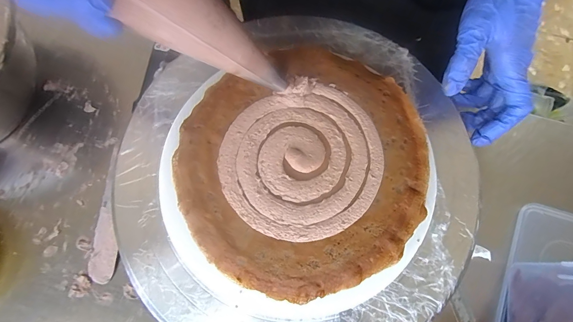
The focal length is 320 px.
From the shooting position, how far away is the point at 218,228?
8.66 inches

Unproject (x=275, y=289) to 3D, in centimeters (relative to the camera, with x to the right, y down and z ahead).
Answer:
(-0.7, 8.6, 21.4)

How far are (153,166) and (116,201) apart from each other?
0.125 ft

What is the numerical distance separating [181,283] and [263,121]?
13.4 cm

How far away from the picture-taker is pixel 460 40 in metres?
0.243

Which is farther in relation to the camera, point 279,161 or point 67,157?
point 67,157

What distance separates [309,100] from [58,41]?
0.408 metres

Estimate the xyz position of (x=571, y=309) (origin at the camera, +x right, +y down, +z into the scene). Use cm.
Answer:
(28.4, 14.8, 30.5)

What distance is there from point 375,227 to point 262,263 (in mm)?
80

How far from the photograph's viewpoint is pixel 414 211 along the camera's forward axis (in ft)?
0.727

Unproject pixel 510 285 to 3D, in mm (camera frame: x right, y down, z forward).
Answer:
(251, 140, 348)

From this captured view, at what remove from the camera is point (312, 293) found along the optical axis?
21.2 cm

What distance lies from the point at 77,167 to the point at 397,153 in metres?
0.380

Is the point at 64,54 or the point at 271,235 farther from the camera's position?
the point at 64,54

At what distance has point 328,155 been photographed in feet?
0.744

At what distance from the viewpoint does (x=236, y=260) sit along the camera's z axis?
21.5 cm

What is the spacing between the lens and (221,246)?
0.717 ft

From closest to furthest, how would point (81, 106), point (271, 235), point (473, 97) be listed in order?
point (271, 235) < point (473, 97) < point (81, 106)

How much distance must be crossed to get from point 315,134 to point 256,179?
53 mm

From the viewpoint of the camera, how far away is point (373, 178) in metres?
0.223

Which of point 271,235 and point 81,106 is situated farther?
point 81,106

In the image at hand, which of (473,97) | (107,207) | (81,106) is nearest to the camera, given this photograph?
(473,97)

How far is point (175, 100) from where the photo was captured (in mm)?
281
